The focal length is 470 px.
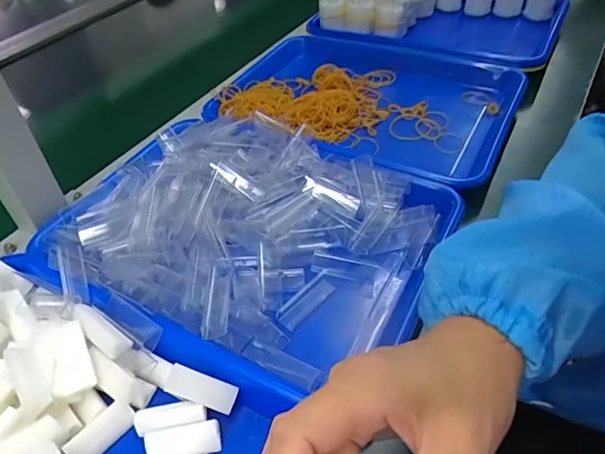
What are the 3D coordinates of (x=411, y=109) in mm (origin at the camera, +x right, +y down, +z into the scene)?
(128, -138, 560)

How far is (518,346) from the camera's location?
23.1 centimetres

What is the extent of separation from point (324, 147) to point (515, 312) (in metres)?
0.285

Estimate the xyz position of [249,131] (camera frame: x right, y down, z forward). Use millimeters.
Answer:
(-53, -94, 462)

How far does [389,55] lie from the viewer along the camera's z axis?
24.84 inches

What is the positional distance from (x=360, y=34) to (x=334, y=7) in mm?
55

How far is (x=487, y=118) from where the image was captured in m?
0.551

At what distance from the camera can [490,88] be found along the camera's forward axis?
1.949ft

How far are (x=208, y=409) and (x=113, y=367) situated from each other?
0.230 ft

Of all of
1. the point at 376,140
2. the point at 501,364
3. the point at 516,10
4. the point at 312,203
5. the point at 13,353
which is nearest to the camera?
the point at 501,364

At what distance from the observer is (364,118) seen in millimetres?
552

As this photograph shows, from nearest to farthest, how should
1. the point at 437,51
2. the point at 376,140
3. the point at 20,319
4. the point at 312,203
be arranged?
the point at 20,319 → the point at 312,203 → the point at 376,140 → the point at 437,51

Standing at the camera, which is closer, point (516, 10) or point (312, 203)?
point (312, 203)

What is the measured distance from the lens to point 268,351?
1.141 ft

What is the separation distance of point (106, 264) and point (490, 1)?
2.276 feet

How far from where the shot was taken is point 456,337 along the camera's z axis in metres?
0.226

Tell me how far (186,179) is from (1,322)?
17.9 cm

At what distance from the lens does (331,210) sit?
16.59 inches

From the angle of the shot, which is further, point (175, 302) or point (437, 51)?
point (437, 51)

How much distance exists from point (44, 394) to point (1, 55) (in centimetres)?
246.0

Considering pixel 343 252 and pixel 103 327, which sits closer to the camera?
pixel 103 327

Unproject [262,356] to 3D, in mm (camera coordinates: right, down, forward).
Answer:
(-29, 95, 344)

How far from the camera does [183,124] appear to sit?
0.506 meters
